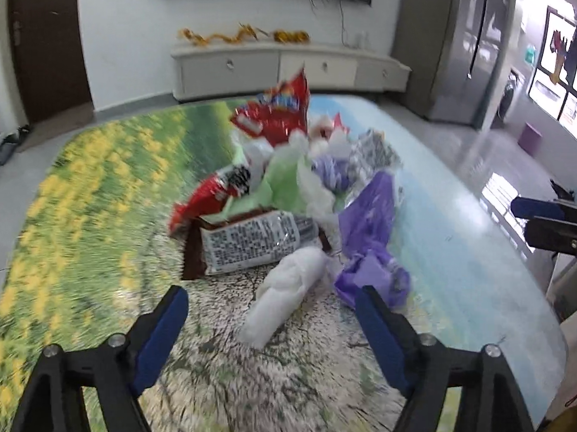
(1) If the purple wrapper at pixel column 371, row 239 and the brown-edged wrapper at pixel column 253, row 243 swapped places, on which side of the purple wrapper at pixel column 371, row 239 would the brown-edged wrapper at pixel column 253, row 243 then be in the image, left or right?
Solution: right
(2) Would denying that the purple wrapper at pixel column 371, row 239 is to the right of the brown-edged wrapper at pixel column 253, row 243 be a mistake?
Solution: yes
